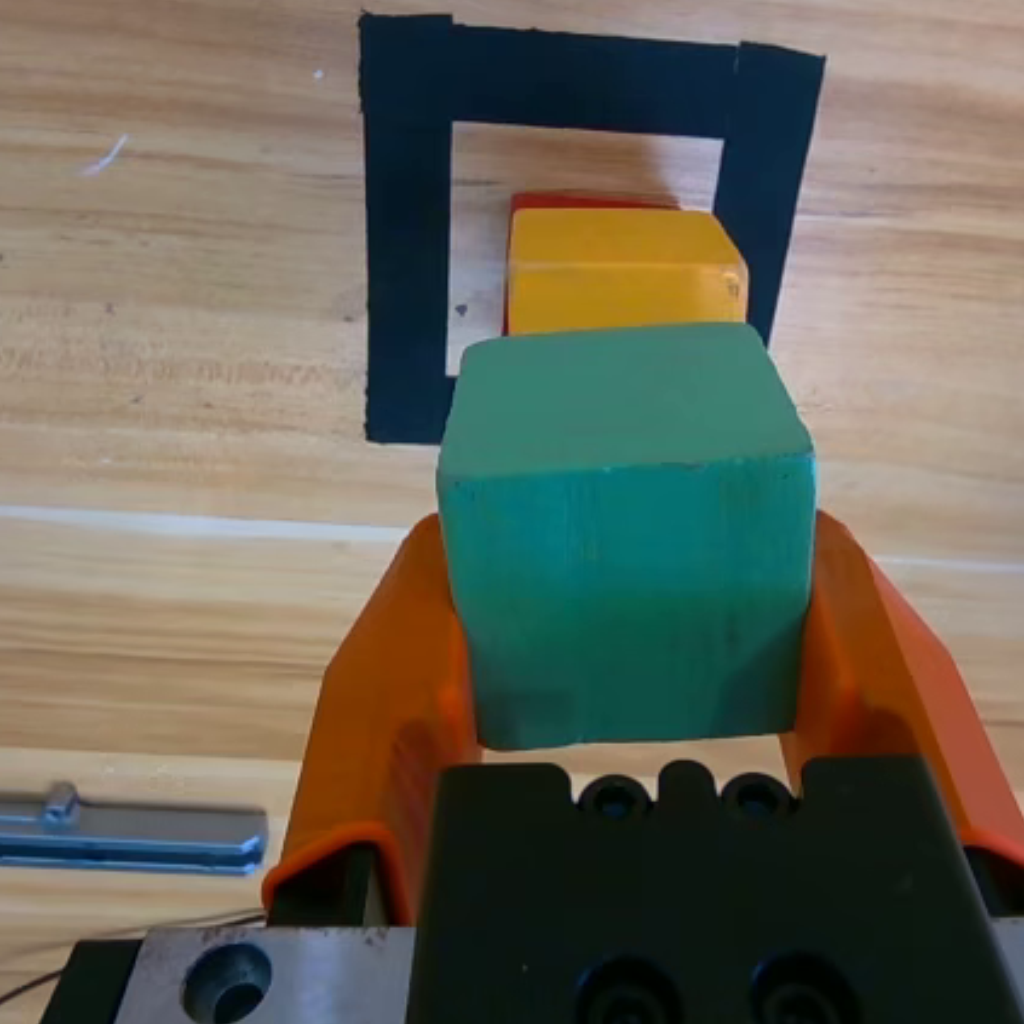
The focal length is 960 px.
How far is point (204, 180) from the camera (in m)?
0.221
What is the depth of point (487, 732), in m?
0.120
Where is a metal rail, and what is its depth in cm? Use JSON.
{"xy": [35, 821], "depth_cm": 30.7}
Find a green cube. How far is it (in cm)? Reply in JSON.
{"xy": [625, 545], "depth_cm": 10.7}
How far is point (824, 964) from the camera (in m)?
0.065
